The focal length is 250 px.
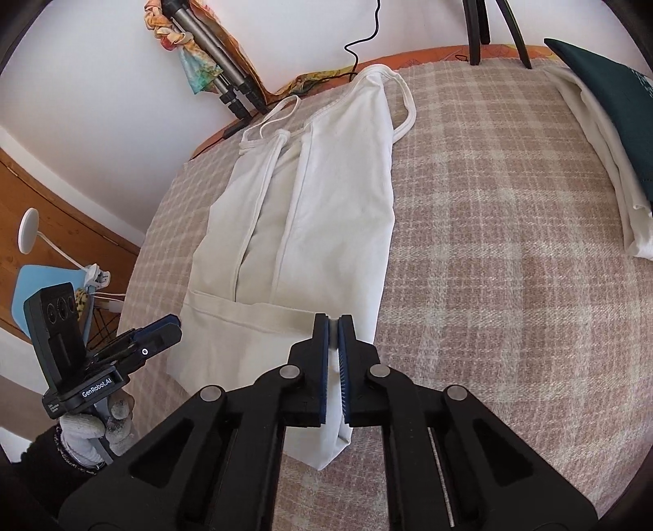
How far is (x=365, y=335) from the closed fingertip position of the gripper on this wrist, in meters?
0.023

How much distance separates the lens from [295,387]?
7.1cm

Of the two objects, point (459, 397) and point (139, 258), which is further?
point (139, 258)

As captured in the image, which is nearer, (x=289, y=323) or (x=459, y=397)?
(x=459, y=397)

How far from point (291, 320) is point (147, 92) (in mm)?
648

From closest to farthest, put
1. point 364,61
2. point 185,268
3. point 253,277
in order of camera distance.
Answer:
point 253,277 < point 185,268 < point 364,61

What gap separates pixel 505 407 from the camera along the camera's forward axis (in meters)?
0.086

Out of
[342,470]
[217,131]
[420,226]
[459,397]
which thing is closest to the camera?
[459,397]

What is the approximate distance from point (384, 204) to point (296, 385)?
12.9 centimetres

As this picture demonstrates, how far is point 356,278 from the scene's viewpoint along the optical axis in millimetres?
151

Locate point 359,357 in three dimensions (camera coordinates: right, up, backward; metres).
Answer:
(0.012, -0.036, -0.086)

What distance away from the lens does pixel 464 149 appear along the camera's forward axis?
0.525ft

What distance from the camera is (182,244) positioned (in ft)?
1.053

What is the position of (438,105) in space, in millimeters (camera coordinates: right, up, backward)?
(107, 146, -192)

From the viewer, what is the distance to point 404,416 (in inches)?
2.17

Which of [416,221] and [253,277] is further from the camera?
[253,277]

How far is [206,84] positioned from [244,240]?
0.337 m

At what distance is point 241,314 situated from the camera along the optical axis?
0.596 ft

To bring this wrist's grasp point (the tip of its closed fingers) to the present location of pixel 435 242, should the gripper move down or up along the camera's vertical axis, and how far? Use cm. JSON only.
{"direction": "up", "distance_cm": 4.6}

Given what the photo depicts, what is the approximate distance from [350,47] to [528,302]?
41.5 cm

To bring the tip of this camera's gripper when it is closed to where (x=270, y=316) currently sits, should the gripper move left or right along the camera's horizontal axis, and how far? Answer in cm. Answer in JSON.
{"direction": "left", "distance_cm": 4.1}

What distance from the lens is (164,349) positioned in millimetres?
174

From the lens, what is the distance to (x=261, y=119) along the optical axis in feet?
1.221

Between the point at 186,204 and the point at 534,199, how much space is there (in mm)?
468

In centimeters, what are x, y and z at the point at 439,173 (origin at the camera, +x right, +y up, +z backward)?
(8.2, 6.1, -16.3)

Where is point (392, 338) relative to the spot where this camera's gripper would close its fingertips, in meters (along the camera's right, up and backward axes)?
(0.035, -0.009, -0.005)

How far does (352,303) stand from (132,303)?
1.492ft
